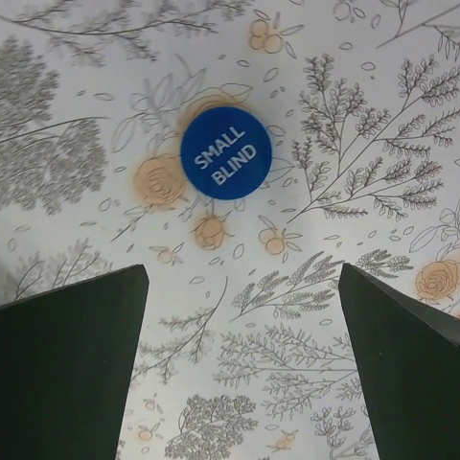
the blue small blind button seen at <226, 149> distance from viewpoint ... 19.7 cm
left/right shift for the blue small blind button seen at <226, 149> ... left: 0.8 cm
